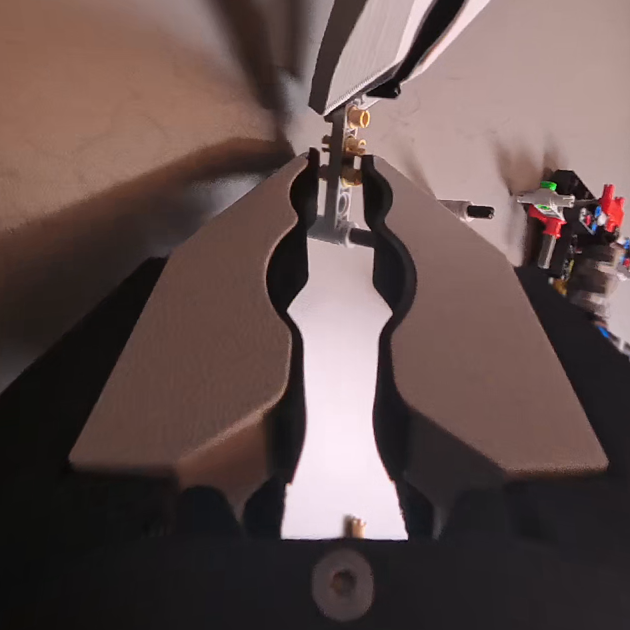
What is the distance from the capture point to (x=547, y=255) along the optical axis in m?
0.237

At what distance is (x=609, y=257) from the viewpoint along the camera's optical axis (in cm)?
25.0

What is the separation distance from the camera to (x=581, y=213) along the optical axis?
230 millimetres

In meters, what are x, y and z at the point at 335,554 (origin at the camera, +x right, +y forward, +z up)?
(0.002, 0.058, -0.022)

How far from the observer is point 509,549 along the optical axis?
0.186 ft

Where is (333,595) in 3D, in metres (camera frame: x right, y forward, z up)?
(0.002, 0.058, -0.026)

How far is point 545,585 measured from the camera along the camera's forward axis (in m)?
0.055

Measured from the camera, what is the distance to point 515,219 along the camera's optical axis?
242mm

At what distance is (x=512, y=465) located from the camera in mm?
67

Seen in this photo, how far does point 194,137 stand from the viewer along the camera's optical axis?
0.127 metres

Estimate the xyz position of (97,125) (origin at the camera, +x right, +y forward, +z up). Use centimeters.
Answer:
(-4.6, 11.2, 4.2)

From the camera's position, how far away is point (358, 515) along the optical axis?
0.200m
